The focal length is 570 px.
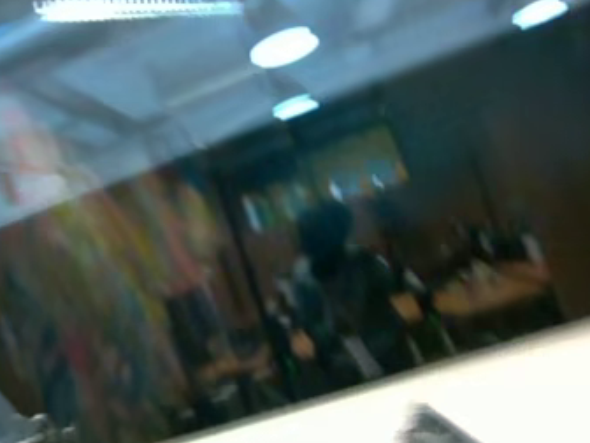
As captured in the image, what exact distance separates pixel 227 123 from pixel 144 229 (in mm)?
243

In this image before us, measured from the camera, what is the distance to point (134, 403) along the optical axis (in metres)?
0.960

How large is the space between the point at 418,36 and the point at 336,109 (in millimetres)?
194

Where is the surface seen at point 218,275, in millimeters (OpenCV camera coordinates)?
(-136, 94, 992)

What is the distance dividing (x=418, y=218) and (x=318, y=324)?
0.247 metres

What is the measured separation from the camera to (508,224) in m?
1.010

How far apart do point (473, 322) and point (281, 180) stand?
0.398 metres

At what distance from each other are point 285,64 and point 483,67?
338mm

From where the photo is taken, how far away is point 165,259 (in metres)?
0.997

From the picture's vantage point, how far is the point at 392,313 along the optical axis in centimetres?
99.1

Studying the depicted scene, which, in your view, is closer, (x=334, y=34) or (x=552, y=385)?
(x=552, y=385)

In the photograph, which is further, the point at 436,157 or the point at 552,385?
the point at 436,157

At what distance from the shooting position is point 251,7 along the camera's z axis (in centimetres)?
108.0

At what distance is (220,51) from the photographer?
1.057 m

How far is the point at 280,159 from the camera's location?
1.025m

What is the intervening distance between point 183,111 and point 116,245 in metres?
0.274

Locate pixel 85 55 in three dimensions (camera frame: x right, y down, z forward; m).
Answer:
(-0.401, -0.318, 1.056)

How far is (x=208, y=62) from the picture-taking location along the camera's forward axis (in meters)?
1.055

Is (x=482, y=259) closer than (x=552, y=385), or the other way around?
(x=552, y=385)

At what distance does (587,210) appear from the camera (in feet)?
3.270

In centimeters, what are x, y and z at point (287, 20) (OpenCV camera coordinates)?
(-1.9, -36.9, 107.3)
